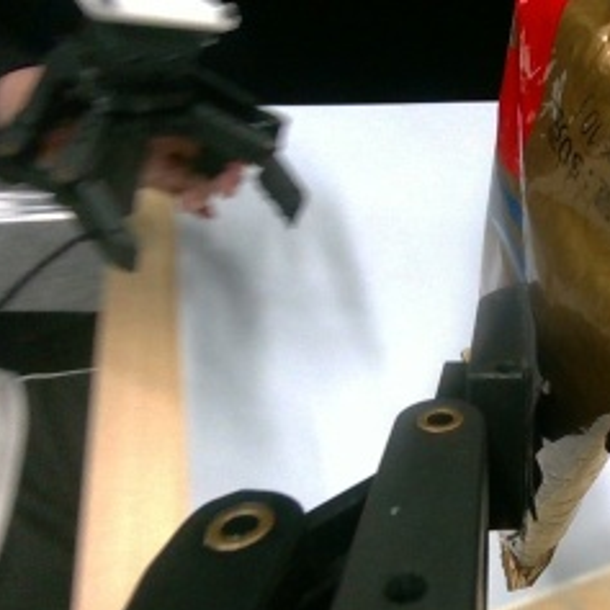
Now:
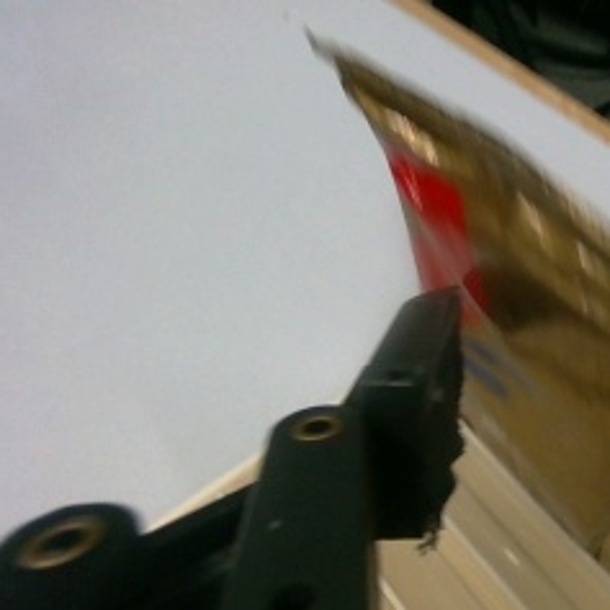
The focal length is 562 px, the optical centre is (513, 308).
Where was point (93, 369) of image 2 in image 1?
hidden
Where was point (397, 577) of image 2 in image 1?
out of view
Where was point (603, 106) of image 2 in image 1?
out of view
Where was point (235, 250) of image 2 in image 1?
hidden
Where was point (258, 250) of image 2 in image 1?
hidden
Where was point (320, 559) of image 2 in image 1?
on the gripper
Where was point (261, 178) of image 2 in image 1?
hidden
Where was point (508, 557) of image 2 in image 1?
out of view
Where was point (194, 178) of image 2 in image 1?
hidden
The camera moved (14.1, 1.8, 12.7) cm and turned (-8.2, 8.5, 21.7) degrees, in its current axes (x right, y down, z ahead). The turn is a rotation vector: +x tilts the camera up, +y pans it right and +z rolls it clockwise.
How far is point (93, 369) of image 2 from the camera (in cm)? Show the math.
In image 1: hidden, so can't triangulate
Depth by eye ≈ 25.9 cm
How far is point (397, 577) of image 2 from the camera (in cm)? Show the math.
In image 1: out of view, so can't triangulate
Depth by eye ≈ 21.2 cm
